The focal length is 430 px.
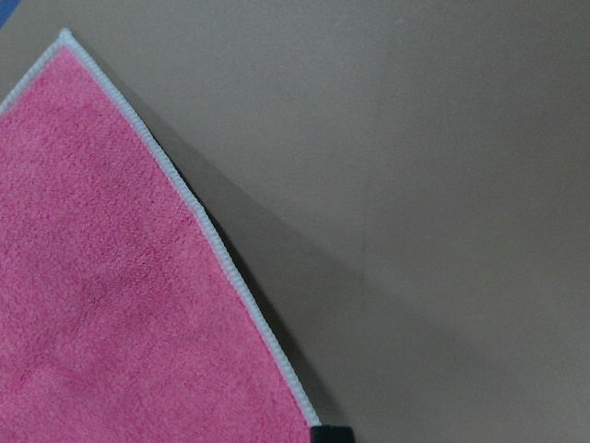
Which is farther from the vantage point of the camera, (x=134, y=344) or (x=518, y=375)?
(x=134, y=344)

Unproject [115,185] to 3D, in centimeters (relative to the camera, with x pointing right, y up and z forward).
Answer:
(-9.2, 1.7, 21.7)

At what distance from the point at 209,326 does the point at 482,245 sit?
13.1cm

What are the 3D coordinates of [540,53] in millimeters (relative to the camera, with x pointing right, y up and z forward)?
(103, 70, 177)

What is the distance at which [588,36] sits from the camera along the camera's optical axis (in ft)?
0.568

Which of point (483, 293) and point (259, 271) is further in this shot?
point (259, 271)

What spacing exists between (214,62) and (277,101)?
0.038 m

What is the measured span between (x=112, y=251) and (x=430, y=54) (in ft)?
0.584

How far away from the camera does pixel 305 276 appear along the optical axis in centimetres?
20.5

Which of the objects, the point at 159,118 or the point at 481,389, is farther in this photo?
the point at 159,118

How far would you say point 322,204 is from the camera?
20.1cm

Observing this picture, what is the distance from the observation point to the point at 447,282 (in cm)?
19.1

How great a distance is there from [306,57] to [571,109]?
115mm

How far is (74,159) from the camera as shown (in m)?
0.221

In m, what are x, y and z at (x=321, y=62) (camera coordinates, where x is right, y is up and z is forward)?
(0.012, 0.073, 0.197)

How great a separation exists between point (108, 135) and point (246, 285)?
10.5 cm

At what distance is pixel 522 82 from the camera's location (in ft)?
0.588

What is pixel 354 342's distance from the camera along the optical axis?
0.202 meters

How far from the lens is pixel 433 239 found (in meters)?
0.191

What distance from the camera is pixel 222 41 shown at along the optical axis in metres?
0.206

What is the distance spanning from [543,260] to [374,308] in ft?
0.247
